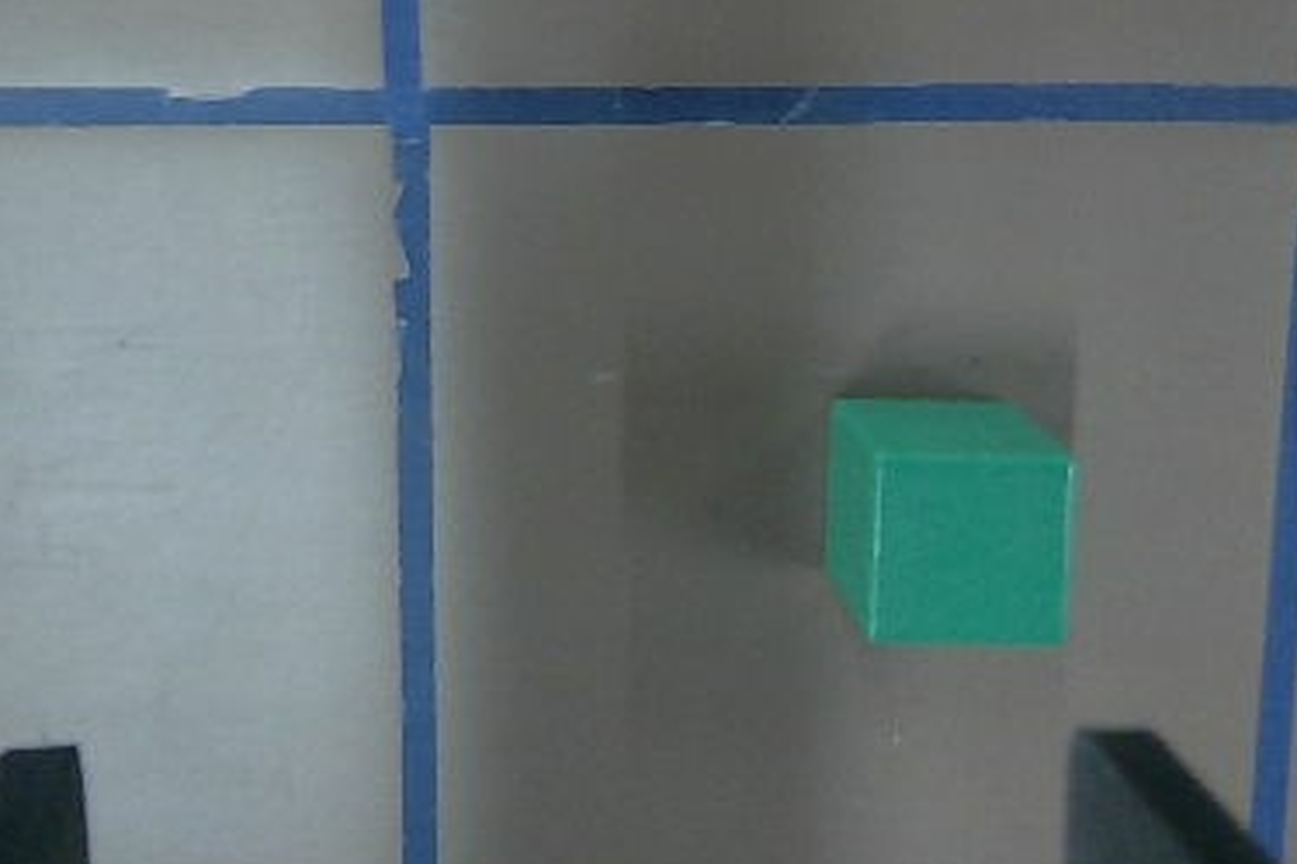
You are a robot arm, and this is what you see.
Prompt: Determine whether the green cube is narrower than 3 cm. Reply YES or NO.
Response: NO.

